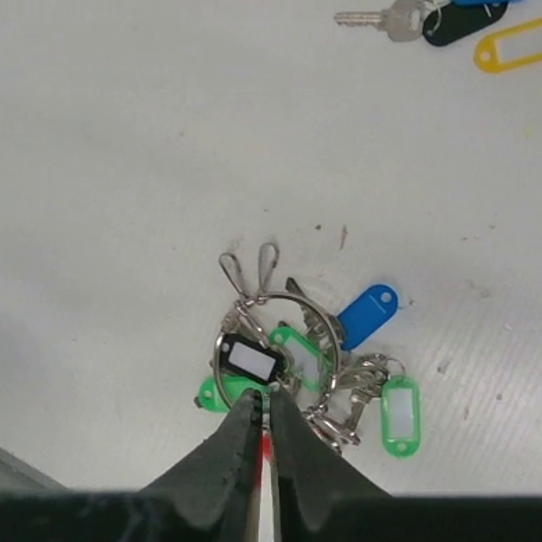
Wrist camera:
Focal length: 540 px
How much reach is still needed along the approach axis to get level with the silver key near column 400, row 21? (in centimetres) 27 cm
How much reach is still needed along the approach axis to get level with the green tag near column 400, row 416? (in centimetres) 9 cm
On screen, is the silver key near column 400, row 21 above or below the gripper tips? above
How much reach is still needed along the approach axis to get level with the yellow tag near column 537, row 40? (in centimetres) 24 cm
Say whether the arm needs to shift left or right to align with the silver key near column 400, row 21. right
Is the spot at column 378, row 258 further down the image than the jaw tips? no
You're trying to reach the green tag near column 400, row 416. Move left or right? right
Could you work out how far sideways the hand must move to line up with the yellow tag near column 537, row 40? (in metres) right 0.15 m
